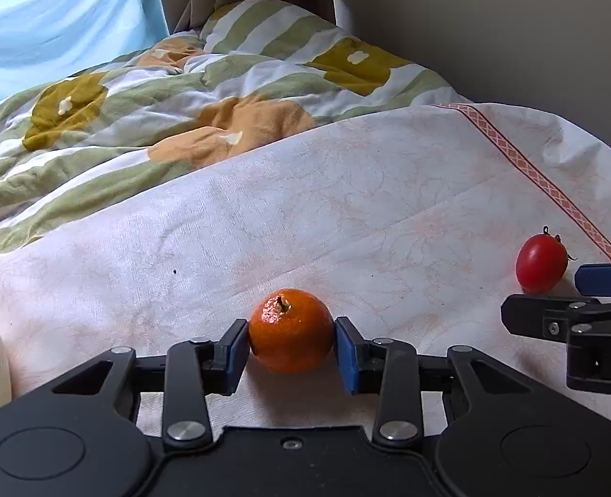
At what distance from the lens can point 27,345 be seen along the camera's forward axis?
16.2 centimetres

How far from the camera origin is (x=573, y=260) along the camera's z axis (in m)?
0.19

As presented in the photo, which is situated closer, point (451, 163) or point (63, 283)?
point (63, 283)

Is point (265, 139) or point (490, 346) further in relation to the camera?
point (265, 139)

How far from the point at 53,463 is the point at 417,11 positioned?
1115 mm

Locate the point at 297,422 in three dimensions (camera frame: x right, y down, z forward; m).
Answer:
(-0.003, 0.075, 0.142)

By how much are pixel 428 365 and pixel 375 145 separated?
0.658 feet

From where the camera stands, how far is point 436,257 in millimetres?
195

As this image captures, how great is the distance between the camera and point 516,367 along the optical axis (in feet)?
0.49

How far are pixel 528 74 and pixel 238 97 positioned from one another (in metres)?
0.64

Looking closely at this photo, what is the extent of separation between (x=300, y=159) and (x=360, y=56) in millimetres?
605

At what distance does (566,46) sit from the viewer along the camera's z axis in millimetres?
494

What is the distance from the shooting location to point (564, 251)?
6.51 inches

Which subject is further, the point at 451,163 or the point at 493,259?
the point at 451,163

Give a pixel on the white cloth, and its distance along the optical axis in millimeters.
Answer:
[347, 211], 220 millimeters

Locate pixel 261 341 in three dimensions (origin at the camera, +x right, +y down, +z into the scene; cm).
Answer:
(-1.7, 3.6, 13.6)

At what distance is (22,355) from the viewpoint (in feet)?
0.52

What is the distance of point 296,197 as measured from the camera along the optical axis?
22.9 cm
